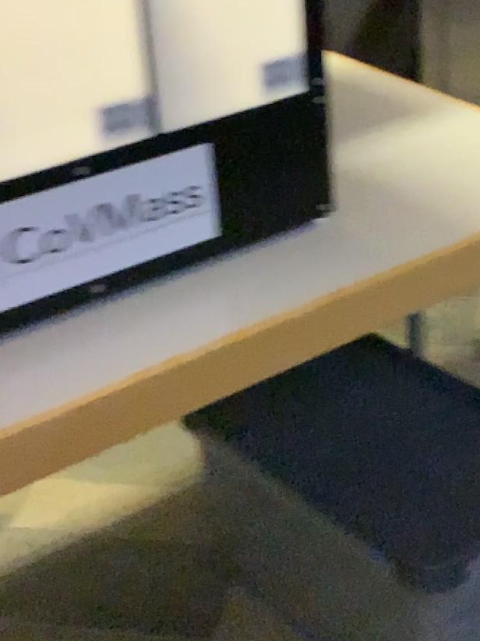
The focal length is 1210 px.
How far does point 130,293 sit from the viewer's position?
152cm

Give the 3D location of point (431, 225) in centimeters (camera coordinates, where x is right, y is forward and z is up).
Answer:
(26, 163, 13)

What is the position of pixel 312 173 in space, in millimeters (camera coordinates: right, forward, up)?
(96, 1607, 194)

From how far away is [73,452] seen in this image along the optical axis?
1.39m

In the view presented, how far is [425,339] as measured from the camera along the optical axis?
104 inches

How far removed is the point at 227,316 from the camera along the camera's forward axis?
145 cm

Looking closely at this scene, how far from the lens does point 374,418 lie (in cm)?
196

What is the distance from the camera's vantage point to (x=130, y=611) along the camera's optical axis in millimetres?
2114

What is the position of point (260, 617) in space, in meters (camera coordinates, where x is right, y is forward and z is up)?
(0.04, 2.08, -0.48)

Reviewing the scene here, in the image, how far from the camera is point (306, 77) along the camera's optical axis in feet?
5.05

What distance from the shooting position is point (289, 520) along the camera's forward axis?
1975mm

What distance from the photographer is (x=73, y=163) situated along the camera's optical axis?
1413 mm
